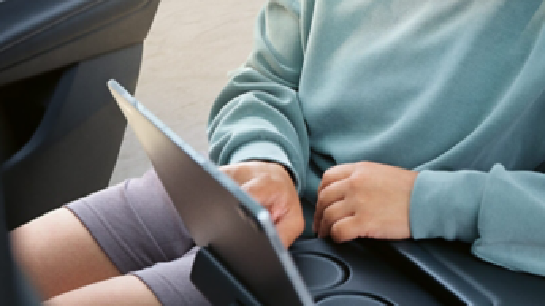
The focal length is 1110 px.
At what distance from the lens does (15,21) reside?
1.89 m

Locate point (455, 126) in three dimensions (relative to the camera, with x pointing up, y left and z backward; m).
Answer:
(0.03, -0.21, -1.27)

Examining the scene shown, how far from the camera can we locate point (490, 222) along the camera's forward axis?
1108 millimetres

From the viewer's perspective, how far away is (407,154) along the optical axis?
130 cm

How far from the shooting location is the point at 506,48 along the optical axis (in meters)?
1.26

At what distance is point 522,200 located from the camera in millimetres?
1091

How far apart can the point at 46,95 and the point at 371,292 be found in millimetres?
1035

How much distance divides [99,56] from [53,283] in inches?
27.8

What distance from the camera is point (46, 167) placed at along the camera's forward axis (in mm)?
1958

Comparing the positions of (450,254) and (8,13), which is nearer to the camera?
(450,254)

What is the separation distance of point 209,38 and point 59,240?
2.12 meters

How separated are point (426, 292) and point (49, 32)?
102 centimetres

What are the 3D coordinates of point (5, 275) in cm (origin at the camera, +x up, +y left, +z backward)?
(-4, 10, -42)

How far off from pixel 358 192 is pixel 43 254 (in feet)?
1.43

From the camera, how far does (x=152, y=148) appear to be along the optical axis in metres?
1.09

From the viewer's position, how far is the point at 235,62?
3292mm

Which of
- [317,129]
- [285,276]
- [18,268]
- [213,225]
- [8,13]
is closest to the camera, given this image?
[18,268]

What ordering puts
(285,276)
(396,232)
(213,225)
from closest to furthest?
1. (285,276)
2. (213,225)
3. (396,232)

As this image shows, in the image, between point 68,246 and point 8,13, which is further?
point 8,13

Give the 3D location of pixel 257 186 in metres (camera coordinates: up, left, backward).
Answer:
(-0.04, 0.02, -1.22)

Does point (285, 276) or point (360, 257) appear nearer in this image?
point (285, 276)

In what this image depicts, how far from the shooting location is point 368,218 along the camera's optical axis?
3.80 feet

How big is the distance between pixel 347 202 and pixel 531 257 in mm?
200
